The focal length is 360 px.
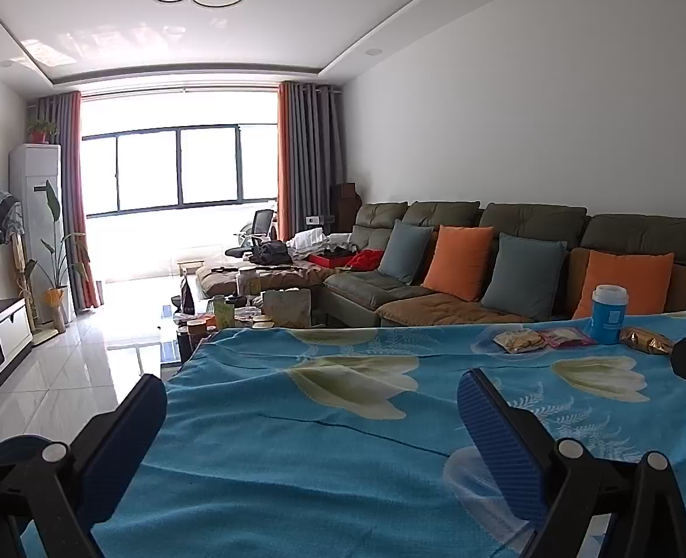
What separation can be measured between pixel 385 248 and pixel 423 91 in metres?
1.280

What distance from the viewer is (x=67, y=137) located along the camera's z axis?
2.475 metres

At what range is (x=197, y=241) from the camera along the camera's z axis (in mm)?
4179

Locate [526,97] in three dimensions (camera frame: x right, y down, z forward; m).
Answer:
(1.075, -1.022, 1.687)

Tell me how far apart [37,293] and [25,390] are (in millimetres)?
1227

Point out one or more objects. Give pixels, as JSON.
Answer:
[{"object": "blue bin", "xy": [10, 457]}, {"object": "cluttered coffee table", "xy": [244, 309]}]

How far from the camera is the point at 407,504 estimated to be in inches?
7.03

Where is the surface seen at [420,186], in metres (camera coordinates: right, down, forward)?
(0.614, -0.713, 2.710)

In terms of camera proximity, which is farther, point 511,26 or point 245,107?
point 245,107

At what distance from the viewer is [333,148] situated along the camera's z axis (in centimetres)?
370.2

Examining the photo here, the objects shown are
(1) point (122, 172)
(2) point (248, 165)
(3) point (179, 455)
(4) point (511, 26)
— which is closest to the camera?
(3) point (179, 455)

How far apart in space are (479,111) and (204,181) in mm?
3222

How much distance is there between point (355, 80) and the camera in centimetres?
335.5

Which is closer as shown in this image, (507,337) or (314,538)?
(314,538)

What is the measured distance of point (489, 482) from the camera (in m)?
0.192

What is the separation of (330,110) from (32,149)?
3.046 meters

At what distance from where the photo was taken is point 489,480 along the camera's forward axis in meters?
0.194

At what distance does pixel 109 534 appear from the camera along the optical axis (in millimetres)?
127
